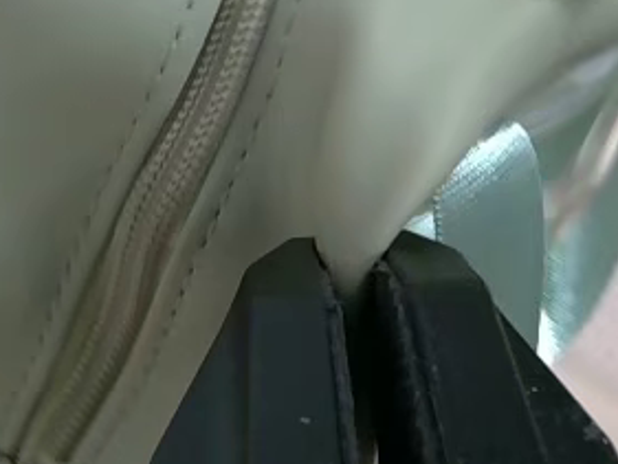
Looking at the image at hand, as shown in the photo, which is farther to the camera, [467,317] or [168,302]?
[168,302]

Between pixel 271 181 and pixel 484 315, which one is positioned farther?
pixel 271 181

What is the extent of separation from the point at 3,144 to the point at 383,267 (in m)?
0.058

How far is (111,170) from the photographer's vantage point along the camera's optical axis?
111mm

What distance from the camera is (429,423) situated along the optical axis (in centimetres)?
6.5

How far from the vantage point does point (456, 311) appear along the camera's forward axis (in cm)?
7.4

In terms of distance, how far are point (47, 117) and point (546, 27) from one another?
6.7 centimetres

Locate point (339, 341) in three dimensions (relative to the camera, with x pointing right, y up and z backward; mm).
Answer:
(3, -9, -72)

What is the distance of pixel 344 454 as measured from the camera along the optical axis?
0.063m

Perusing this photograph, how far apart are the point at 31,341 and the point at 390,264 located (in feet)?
0.199

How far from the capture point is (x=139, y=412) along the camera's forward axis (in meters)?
0.115

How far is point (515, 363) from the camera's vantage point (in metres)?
0.070

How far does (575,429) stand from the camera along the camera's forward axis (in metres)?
0.066

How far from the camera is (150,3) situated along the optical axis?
0.107 m

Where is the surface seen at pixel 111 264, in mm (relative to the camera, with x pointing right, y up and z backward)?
(-26, -4, -114)

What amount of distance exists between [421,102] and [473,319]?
0.098 feet

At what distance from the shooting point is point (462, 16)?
0.104 meters

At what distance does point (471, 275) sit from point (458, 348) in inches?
0.41

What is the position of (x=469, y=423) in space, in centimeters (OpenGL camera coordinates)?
(1.2, -1.4, -6.5)

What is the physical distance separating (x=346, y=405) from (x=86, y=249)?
0.054m
